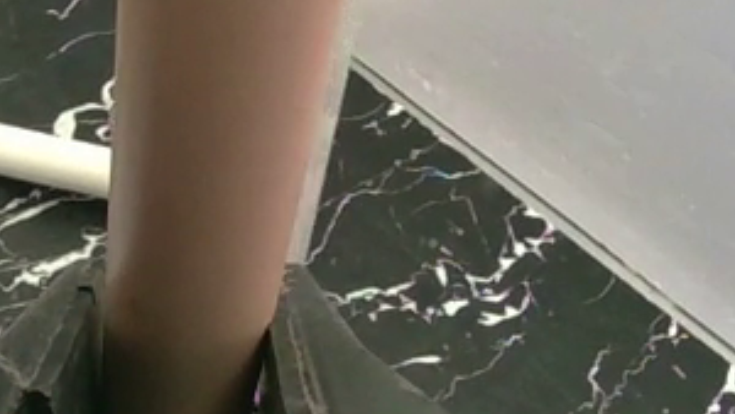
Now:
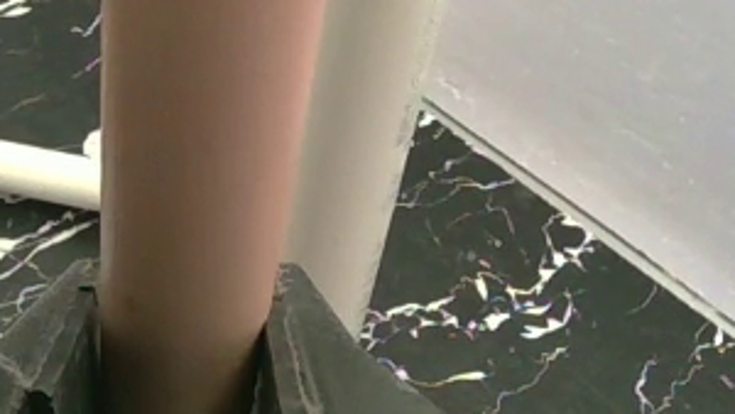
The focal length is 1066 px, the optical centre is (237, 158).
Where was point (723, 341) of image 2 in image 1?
[677, 332]
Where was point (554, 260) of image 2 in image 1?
[515, 250]
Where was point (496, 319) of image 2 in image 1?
[454, 306]
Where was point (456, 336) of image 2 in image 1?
[414, 321]
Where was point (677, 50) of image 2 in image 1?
[639, 44]
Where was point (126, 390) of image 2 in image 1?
on the gripper
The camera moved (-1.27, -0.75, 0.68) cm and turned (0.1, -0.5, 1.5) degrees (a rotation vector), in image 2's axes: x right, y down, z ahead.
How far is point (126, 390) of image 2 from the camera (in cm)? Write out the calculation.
In image 1: it moves with the camera, so can't triangulate
Depth by eye ≈ 11.6 cm
